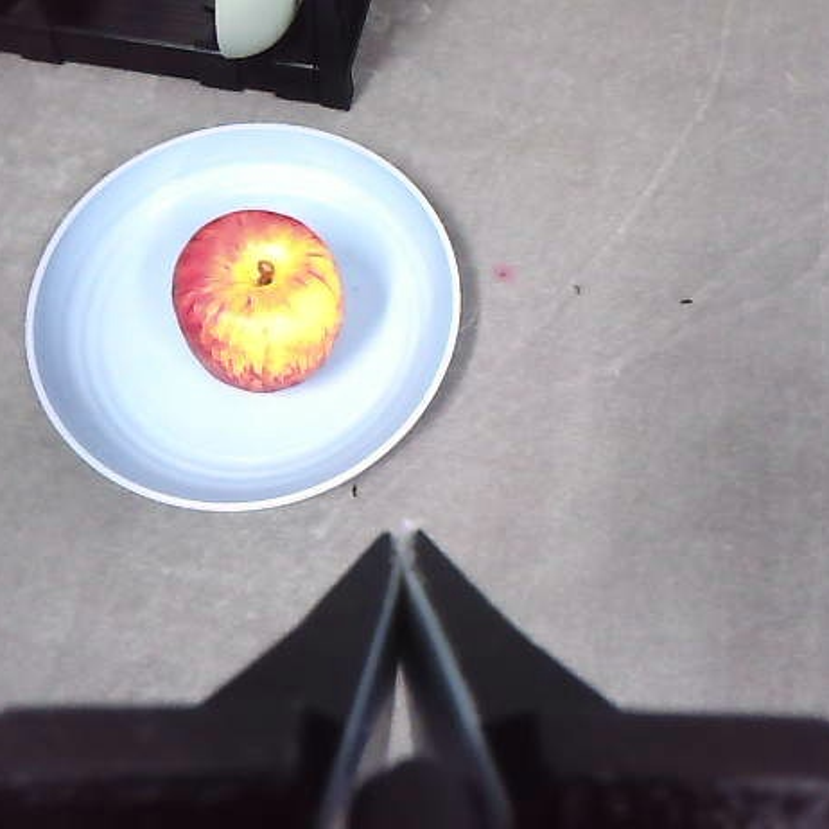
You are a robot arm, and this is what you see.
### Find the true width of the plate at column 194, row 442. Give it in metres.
0.196 m

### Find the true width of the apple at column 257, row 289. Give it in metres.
0.068 m

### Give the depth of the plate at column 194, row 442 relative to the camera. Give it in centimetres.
37.4 cm

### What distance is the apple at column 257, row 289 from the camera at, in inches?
12.8 in

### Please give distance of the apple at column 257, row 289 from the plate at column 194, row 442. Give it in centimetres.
8.9 cm

